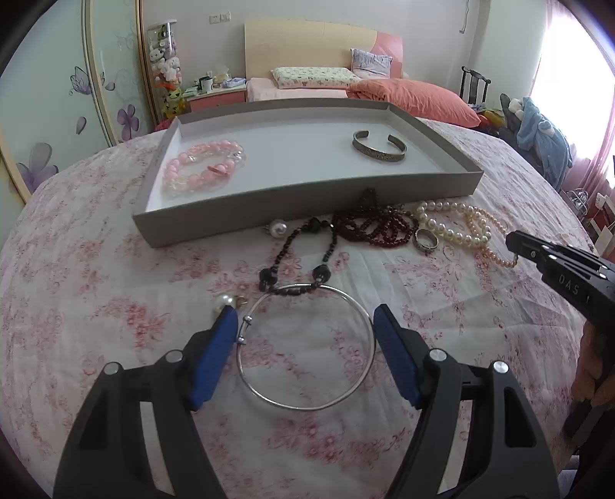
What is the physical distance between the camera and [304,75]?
1386 millimetres

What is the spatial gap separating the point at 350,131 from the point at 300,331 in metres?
0.267

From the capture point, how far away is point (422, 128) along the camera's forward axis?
0.267 meters

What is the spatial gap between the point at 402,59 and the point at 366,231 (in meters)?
2.529

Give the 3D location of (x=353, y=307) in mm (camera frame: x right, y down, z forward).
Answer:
(28, 33, 135)

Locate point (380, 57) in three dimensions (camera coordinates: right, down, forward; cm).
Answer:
(67.4, -176.0, 153.7)

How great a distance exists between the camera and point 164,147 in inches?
7.88

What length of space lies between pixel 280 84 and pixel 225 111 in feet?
4.861

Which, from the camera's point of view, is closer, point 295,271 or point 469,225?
point 295,271

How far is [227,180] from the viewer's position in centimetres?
20.2

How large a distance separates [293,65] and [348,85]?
56.2cm

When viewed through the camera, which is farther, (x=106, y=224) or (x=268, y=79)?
(x=268, y=79)

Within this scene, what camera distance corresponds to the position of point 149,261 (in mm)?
145

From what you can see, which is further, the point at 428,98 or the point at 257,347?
the point at 428,98

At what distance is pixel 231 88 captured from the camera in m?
1.414

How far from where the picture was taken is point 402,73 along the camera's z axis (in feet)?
5.688

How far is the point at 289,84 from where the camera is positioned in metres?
1.363

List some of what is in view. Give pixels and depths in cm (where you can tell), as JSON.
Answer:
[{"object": "grey tray", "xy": [307, 200], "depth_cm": 16.0}, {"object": "silver bangle", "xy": [307, 347]}]
